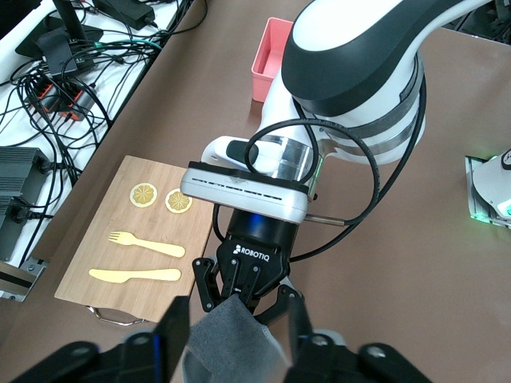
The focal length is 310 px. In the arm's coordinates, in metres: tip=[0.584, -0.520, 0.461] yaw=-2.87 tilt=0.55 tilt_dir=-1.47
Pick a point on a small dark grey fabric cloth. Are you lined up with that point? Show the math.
Small dark grey fabric cloth: pixel (231, 347)
Where the gripper would land: (234, 325)
Error right in the image ≈ -0.002 m
Error up in the image ≈ -0.018 m
Image right, in the arm's axes = (cos(yaw), sin(yaw)) = (cos(-2.87), sin(-2.87)) = (-0.963, -0.268)
Image up, in the arm's axes = (-sin(yaw), cos(yaw)) = (0.268, -0.963)
Move = error right * image right + error up * image up = -0.002 * (-0.963, -0.268) + (-0.018) * (0.268, -0.963) = (-0.003, 0.018) m
Goal = tip + move = (0.584, -0.520) + (-0.003, 0.018) = (0.581, -0.502) m
Length of the move = sqrt((-0.003)^2 + 0.018^2) = 0.018 m
Lined up (within 0.02 m)? 0.018 < 0.02, so yes
